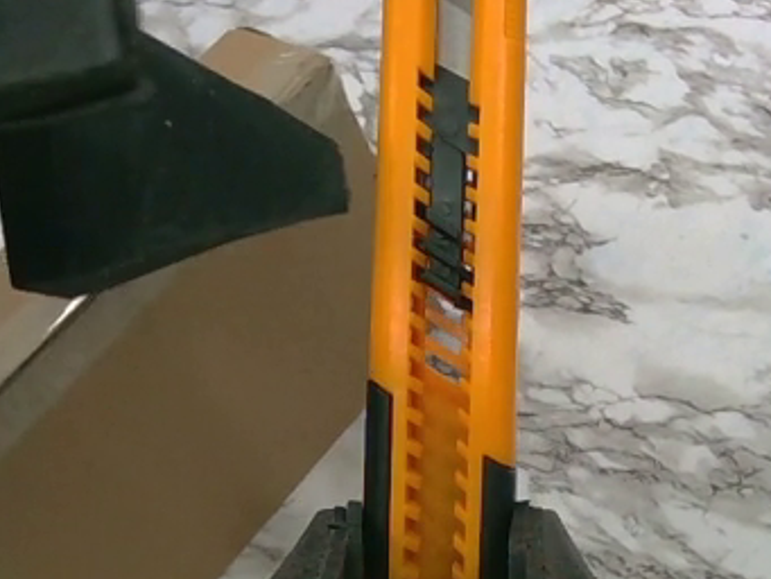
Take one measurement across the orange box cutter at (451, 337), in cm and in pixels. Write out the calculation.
Physical span ≈ 2.3 cm
Opposite edges: (371, 335), (515, 339)
Span in the image = √((515 - 371)² + (339 - 335)²) = 144 px
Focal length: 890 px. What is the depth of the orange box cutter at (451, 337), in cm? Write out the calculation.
Distance from the camera = focal length · physical span / span in the image = 890 · 2.3 / 144 = 14.2 cm
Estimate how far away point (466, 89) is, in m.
0.138
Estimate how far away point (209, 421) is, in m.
0.399
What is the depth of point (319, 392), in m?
0.453
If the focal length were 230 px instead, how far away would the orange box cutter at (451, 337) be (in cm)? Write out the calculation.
Distance from the camera = focal length · physical span / span in the image = 230 · 2.3 / 144 = 3.7 cm
